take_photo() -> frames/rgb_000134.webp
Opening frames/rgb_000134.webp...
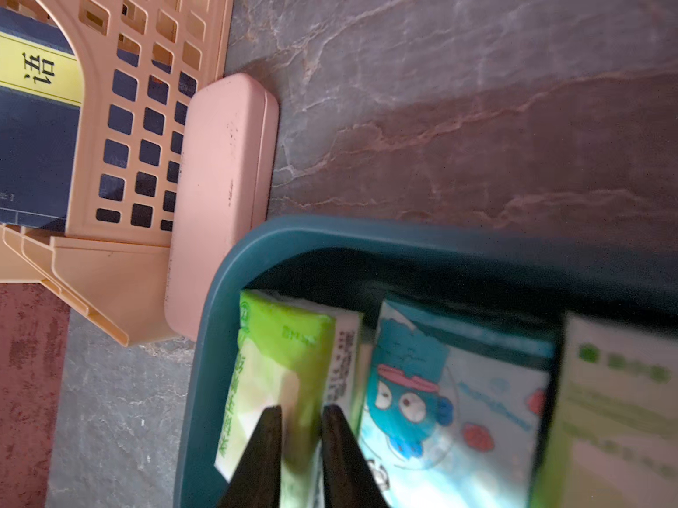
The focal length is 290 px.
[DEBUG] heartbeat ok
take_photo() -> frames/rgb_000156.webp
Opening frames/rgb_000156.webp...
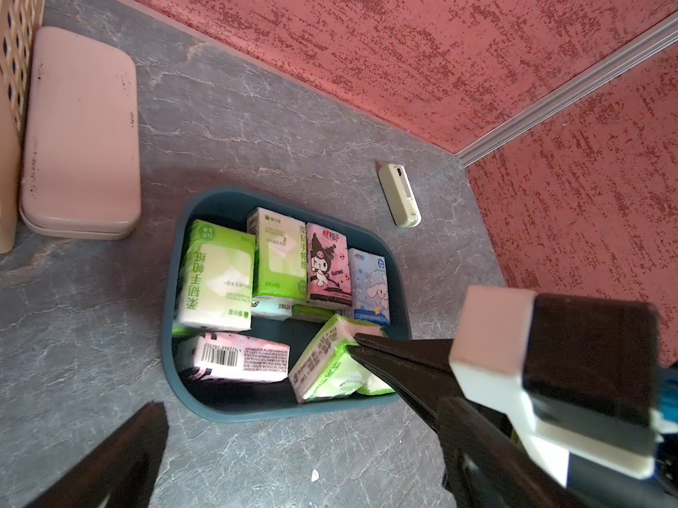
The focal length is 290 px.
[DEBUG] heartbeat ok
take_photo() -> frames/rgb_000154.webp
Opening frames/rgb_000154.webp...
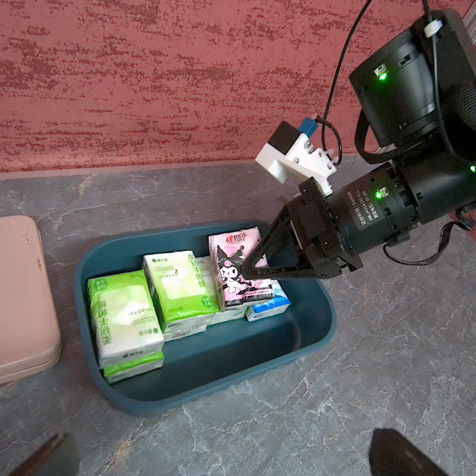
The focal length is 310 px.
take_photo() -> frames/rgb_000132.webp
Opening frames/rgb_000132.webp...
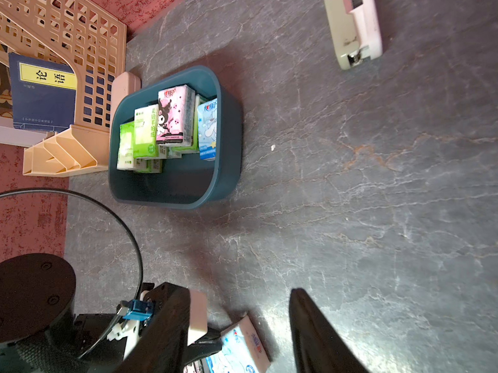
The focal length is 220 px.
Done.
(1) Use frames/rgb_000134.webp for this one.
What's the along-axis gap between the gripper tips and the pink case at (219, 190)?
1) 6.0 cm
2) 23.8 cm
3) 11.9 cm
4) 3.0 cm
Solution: 3)
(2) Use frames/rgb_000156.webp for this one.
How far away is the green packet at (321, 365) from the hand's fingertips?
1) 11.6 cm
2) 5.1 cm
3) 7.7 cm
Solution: 1)
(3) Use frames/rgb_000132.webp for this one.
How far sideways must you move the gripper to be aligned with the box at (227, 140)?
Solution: left: 1.2 cm
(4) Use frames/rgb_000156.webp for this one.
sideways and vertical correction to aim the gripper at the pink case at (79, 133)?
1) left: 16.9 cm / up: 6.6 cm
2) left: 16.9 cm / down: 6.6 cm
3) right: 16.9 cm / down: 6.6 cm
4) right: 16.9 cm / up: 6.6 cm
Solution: 1)
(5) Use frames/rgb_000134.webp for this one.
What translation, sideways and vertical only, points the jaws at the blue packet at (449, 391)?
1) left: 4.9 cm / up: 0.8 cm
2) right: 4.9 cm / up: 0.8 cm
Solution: 2)
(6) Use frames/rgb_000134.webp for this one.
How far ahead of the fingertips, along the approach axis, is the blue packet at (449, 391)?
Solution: 0.6 cm
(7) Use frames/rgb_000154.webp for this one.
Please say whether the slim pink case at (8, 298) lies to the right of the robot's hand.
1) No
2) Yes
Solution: 1)
